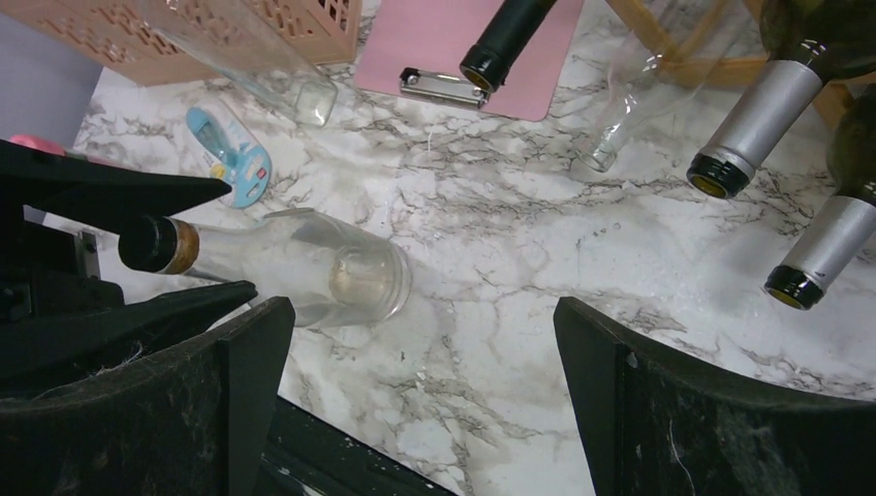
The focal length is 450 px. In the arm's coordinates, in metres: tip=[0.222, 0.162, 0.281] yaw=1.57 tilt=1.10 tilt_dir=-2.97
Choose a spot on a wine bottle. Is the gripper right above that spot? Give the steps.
Wine bottle: pixel (816, 31)
Spot straight below the gripper: (530, 327)
Error right in the picture ~ 0.167 m
Error up in the picture ~ 0.136 m
Picture right, in the arm's axes = (cos(yaw), sin(yaw)) = (cos(1.57), sin(1.57)) = (0.001, 1.000)
Picture up, in the arm's axes = (-sin(yaw), cos(yaw)) = (-1.000, 0.001)
Move = error right * picture right + error up * picture up = 0.167 * (0.001, 1.000) + 0.136 * (-1.000, 0.001) = (-0.136, 0.167) m
Goal = tip + move = (0.222, 0.162) + (-0.136, 0.167) = (0.086, 0.329) m
Length of the move = sqrt((-0.136)**2 + 0.167**2) = 0.215 m
Lined up (within 0.02 m)? 0.215 >= 0.02, so no
